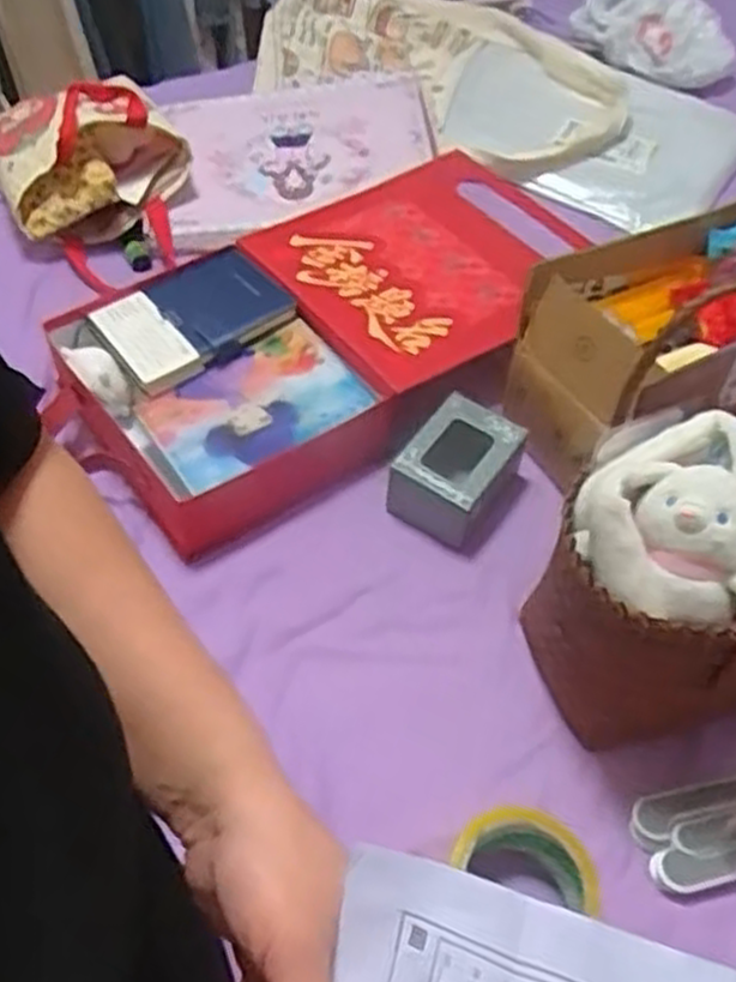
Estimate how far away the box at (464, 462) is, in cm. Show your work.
Edges: (489, 408), (420, 532)
True span ≈ 13.0 cm
Span in the image = √((489 - 420)² + (532 - 408)²) = 142 px
Focal length ≈ 910 px
Distance from the camera = focal length · true span / span in the image = 910 · 13.0 / 142 = 83.3 cm
